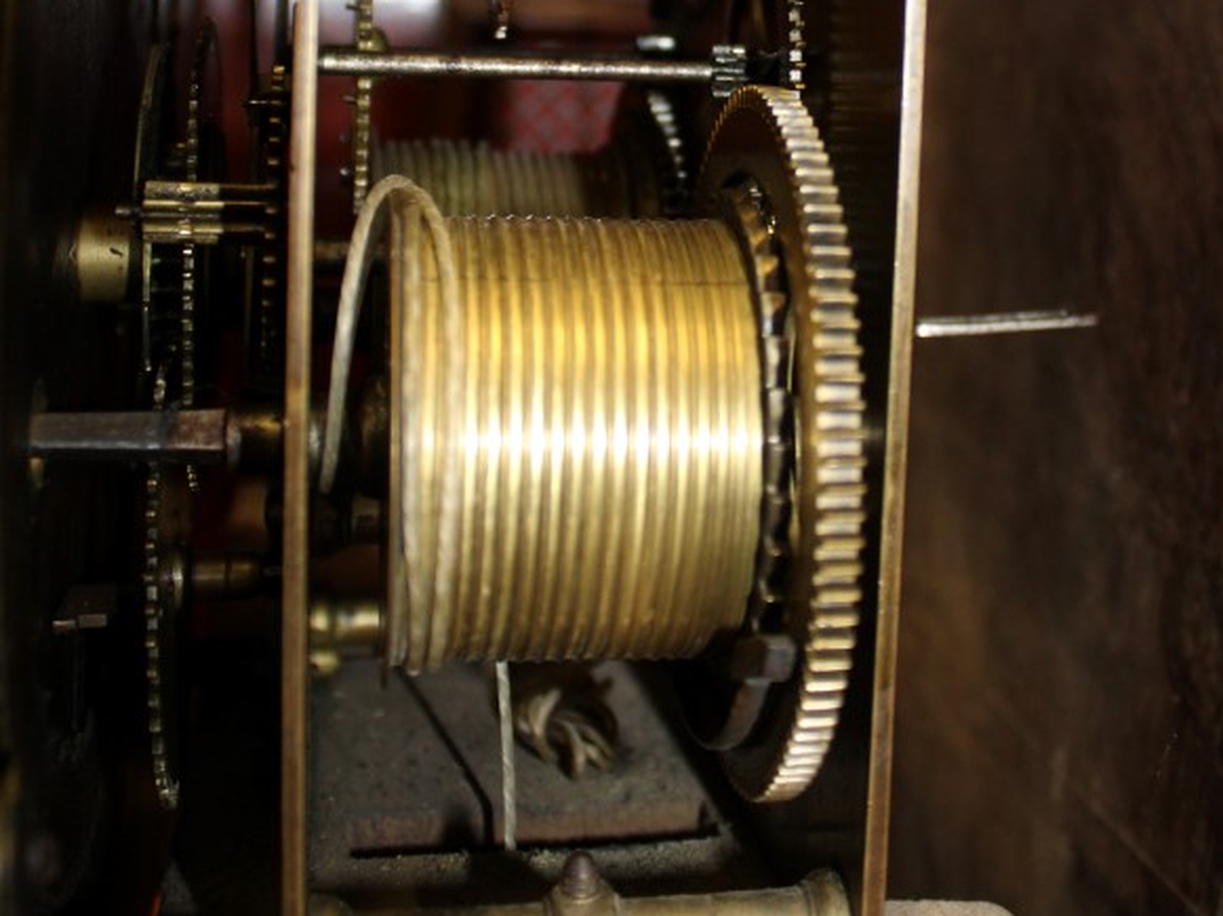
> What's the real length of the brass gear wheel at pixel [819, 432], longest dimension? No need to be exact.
approximately 76 millimetres
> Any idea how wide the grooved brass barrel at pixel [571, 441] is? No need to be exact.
approximately 47 millimetres
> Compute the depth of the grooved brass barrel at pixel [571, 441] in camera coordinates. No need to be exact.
approximately 259 millimetres
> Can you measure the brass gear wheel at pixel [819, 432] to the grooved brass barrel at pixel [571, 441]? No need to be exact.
approximately 27 millimetres
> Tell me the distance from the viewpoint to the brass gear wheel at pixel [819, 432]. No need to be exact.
approximately 259 millimetres
